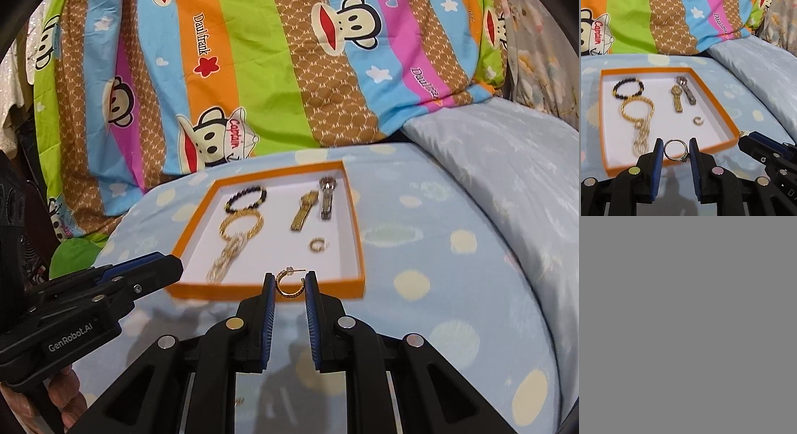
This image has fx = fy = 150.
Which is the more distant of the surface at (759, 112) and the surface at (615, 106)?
the surface at (759, 112)

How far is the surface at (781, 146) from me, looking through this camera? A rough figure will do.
141 millimetres

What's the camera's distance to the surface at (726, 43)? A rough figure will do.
562 millimetres

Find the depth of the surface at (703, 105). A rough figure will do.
309 millimetres

